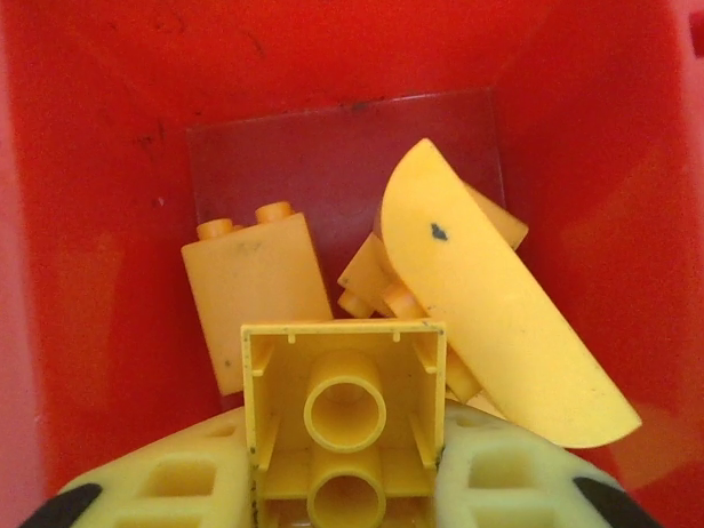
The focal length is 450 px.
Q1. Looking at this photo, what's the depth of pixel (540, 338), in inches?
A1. 3.6 inches.

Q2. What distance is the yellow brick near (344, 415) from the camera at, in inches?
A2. Estimated at 3.2 inches.

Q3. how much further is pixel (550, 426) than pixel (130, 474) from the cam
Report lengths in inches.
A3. 1.1 inches more distance.

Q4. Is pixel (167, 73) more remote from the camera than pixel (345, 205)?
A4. Nope.

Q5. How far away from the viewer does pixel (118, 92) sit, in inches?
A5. The camera is 4.6 inches from pixel (118, 92).

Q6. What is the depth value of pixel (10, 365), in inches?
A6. Roughly 3.2 inches.

